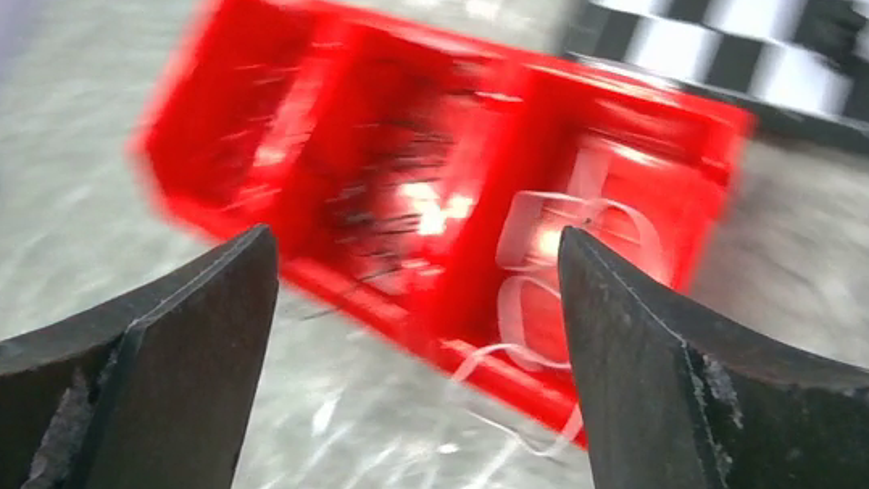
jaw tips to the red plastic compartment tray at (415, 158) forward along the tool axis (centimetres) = 20.0
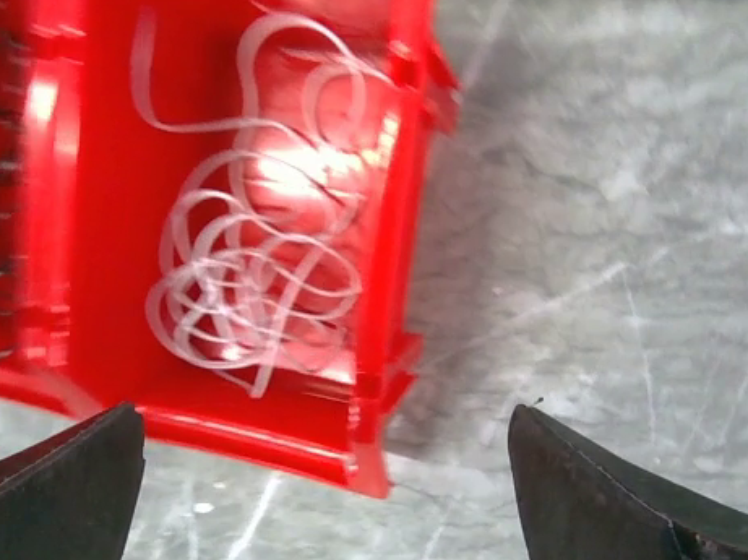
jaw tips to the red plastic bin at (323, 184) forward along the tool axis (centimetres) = 13.4
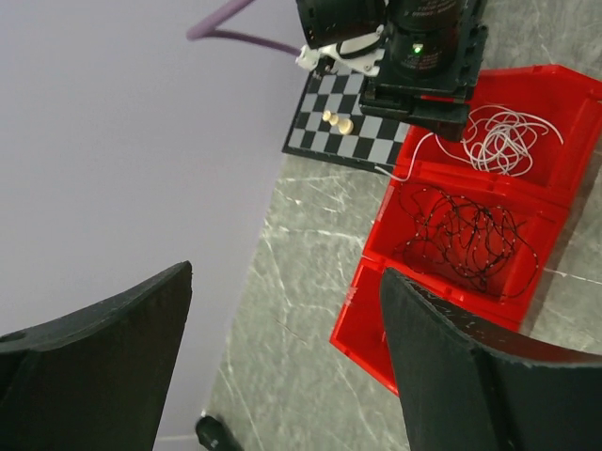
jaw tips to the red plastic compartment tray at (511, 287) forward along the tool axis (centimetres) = 10.5
